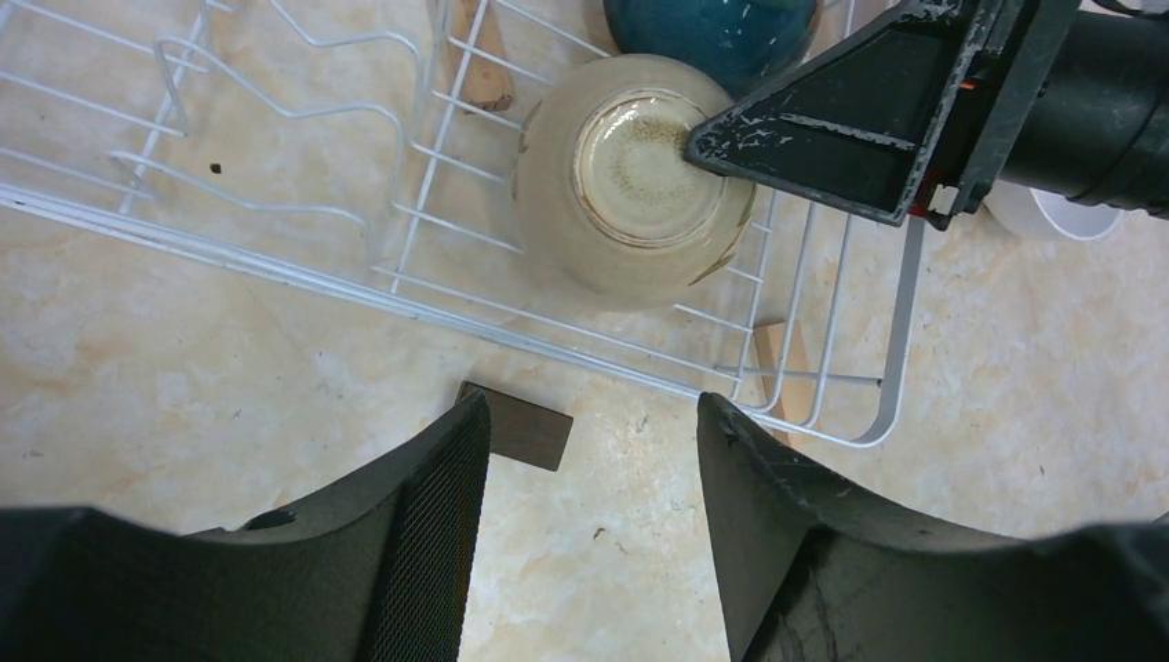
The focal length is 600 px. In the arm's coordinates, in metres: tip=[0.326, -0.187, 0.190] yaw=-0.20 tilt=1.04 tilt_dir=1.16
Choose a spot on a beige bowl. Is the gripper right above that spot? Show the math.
Beige bowl: pixel (630, 217)
Going straight down, the gripper lands at: (482, 410)
Gap right in the picture ≈ 0.035 m
Gap up in the picture ≈ 0.071 m
Picture right, in the arm's axes = (cos(yaw), sin(yaw)) = (cos(-0.20), sin(-0.20)) = (0.980, -0.199)
Picture up, in the arm's axes = (-sin(yaw), cos(yaw)) = (0.199, 0.980)
Move = gap right × picture right + gap up × picture up = 0.035 × (0.980, -0.199) + 0.071 × (0.199, 0.980) = (0.048, 0.063) m
New position = tip + move = (0.326, -0.187) + (0.048, 0.063) = (0.374, -0.124) m
Length of the move = √(0.048² + 0.063²) = 0.079 m
Lined up (within 0.02 m)? 0.079 ≥ 0.02, so no
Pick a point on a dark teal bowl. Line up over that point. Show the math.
Dark teal bowl: pixel (740, 40)
Going straight down, the gripper lands at: (482, 410)
Gap right in the picture ≈ 0.102 m
Gap up in the picture ≈ 0.174 m
Picture right, in the arm's axes = (cos(yaw), sin(yaw)) = (cos(-0.20), sin(-0.20)) = (0.980, -0.199)
Picture up, in the arm's axes = (-sin(yaw), cos(yaw)) = (0.199, 0.980)
Move = gap right × picture right + gap up × picture up = 0.102 × (0.980, -0.199) + 0.174 × (0.199, 0.980) = (0.135, 0.150) m
New position = tip + move = (0.326, -0.187) + (0.135, 0.150) = (0.461, -0.037) m
Length of the move = √(0.135² + 0.150²) = 0.202 m
Already lined up (within 0.02 m)? 0.202 ≥ 0.02, so no
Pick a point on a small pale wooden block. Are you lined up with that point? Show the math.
Small pale wooden block: pixel (793, 407)
Going straight down, the gripper lands at: (482, 410)
Gap right in the picture ≈ 0.183 m
Gap up in the picture ≈ 0.002 m
Picture right, in the arm's axes = (cos(yaw), sin(yaw)) = (cos(-0.20), sin(-0.20)) = (0.980, -0.199)
Picture up, in the arm's axes = (-sin(yaw), cos(yaw)) = (0.199, 0.980)
Move = gap right × picture right + gap up × picture up = 0.183 × (0.980, -0.199) + 0.002 × (0.199, 0.980) = (0.180, -0.034) m
New position = tip + move = (0.326, -0.187) + (0.180, -0.034) = (0.506, -0.221) m
Length of the move = √(0.180² + (-0.034)²) = 0.183 m
Lined up (within 0.02 m)? 0.183 ≥ 0.02, so no
